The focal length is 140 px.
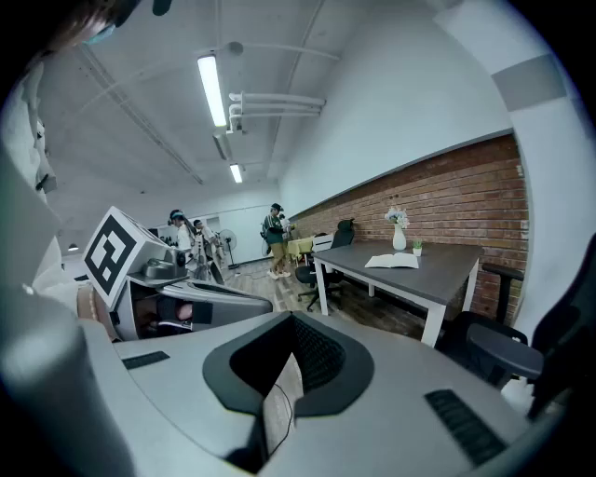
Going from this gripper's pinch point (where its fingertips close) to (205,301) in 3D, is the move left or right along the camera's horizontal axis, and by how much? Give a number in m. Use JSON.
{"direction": "left", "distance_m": 0.064}

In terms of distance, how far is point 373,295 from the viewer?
5.493 feet

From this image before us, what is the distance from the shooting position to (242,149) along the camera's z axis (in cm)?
306.2

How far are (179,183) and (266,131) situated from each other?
3951mm

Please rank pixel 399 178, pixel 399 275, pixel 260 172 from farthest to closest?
1. pixel 260 172
2. pixel 399 178
3. pixel 399 275

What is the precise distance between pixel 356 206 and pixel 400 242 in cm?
98.9

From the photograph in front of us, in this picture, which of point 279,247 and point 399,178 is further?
point 279,247

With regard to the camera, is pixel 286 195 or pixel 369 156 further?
pixel 286 195

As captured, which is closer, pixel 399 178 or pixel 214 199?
pixel 399 178

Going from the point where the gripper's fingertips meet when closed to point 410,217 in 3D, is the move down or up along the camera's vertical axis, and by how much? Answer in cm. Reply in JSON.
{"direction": "up", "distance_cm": 28.2}

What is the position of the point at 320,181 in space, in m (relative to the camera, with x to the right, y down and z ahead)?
(0.446, -1.061, 2.312)

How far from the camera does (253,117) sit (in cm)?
213.0

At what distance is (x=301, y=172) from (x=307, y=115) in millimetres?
1334

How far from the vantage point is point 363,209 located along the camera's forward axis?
1.67 meters

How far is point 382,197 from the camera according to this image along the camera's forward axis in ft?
4.44

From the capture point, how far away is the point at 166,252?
121mm

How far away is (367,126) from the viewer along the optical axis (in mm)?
1106

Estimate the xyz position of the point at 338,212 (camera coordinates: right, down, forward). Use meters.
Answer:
(0.711, -0.480, 2.224)

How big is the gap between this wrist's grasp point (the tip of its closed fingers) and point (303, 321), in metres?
0.02

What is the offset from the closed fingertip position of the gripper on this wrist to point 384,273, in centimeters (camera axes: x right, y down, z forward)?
(46.2, 10.7, 53.5)

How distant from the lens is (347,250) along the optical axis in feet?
4.34

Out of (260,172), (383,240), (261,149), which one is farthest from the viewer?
(260,172)

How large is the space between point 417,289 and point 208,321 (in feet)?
2.11

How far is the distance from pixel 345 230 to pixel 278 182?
4.29 meters

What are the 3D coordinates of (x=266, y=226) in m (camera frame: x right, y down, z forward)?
(-0.561, -0.303, 2.741)

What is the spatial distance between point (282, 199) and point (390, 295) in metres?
4.67

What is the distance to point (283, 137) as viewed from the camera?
2856 millimetres
